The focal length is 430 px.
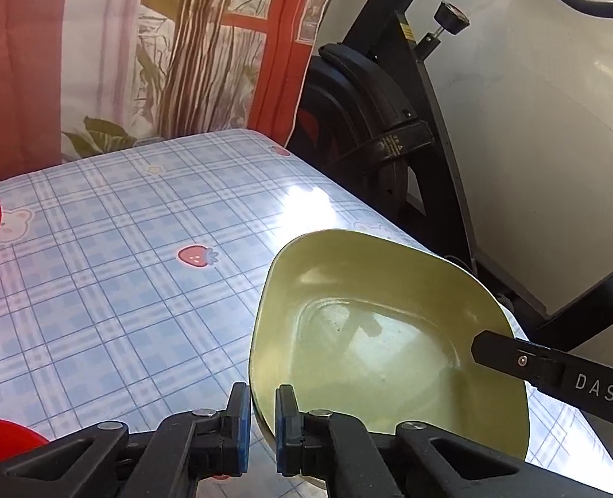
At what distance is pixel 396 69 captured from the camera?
2.205 feet

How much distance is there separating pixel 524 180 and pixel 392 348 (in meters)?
0.78

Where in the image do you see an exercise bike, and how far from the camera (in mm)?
(382, 132), 712 mm

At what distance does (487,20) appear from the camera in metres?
0.78

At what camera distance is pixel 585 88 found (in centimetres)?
68.4

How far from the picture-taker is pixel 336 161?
0.77 meters

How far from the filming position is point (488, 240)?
0.93 metres

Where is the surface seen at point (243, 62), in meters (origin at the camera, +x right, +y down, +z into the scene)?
(-0.084, -0.269, 0.570)

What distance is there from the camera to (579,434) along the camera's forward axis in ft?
1.00

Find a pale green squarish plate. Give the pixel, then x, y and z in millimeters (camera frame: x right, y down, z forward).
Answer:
[382,338], at (40, 46, 217)

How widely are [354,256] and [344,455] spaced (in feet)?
0.51

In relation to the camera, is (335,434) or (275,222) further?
(275,222)

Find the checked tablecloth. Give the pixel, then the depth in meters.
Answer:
(94, 304), 0.264 meters

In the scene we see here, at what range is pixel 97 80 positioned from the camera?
0.45 meters

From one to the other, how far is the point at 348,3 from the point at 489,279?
1.903 feet

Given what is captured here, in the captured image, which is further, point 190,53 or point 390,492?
point 190,53

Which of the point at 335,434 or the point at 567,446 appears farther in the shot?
the point at 567,446

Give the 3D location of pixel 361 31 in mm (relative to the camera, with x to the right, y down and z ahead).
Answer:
(106, -389, 694)

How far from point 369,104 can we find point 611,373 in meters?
0.66

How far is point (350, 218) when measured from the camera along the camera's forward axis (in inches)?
17.12
